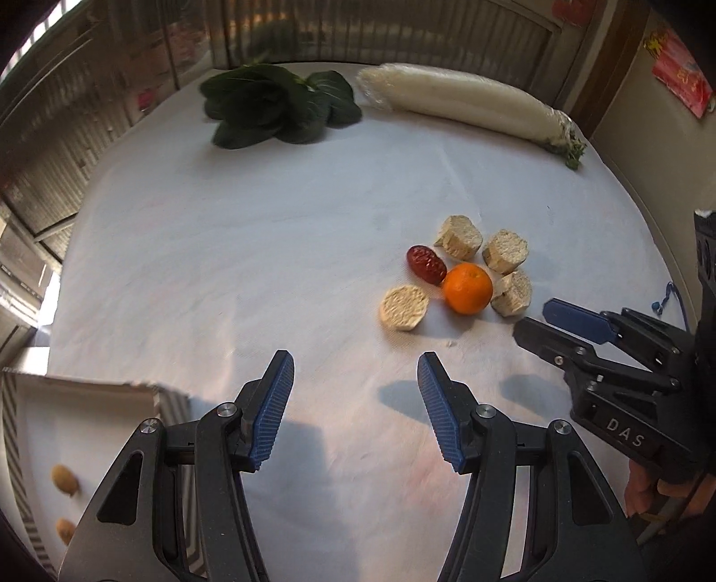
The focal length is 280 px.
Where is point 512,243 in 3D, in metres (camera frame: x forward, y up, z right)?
(0.177, 0.036, 0.116)

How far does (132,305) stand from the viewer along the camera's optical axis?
153mm

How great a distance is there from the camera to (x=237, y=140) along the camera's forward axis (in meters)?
0.233

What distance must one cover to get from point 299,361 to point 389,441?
6.7cm

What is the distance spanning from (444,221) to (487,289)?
0.061 meters

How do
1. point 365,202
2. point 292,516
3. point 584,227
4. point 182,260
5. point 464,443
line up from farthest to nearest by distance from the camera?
point 584,227
point 365,202
point 182,260
point 292,516
point 464,443

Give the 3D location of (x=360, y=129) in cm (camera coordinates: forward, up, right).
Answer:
(25.2, 17.0, 0.6)

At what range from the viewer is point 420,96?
9.76 inches

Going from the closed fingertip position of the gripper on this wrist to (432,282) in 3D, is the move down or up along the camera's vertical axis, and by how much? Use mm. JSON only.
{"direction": "up", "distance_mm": 41}

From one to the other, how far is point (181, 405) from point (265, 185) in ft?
0.576

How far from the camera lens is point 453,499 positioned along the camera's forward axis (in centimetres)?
11.8

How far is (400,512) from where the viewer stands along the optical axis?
114 mm

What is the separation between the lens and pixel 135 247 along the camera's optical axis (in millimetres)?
174

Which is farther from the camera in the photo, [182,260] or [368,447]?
[182,260]

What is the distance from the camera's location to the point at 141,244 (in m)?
0.176

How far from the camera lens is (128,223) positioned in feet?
0.607

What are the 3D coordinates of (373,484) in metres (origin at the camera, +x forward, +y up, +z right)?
(0.122, -0.103, 0.010)

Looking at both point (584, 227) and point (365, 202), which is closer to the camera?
point (365, 202)

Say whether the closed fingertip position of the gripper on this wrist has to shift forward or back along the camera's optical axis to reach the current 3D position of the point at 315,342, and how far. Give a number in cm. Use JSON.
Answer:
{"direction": "forward", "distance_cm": 2.5}

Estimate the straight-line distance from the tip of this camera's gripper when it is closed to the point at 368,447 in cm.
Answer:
4.9

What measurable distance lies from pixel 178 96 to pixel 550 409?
1.911ft

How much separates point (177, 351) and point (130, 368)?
0.043m

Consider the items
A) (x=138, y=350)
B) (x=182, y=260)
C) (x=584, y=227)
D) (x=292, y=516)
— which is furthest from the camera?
(x=584, y=227)

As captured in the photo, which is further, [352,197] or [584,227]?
[584,227]

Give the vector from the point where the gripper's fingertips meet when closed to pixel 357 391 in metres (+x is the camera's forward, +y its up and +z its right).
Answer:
(0.014, -0.020, 0.002)

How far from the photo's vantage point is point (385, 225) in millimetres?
196

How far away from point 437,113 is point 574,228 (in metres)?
0.206
